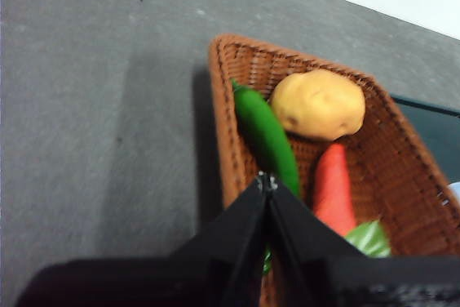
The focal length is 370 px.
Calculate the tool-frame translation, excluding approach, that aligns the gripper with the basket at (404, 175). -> 12.1 centimeters to the right and 9.6 centimeters down
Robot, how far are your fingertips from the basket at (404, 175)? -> ~23.2 centimeters
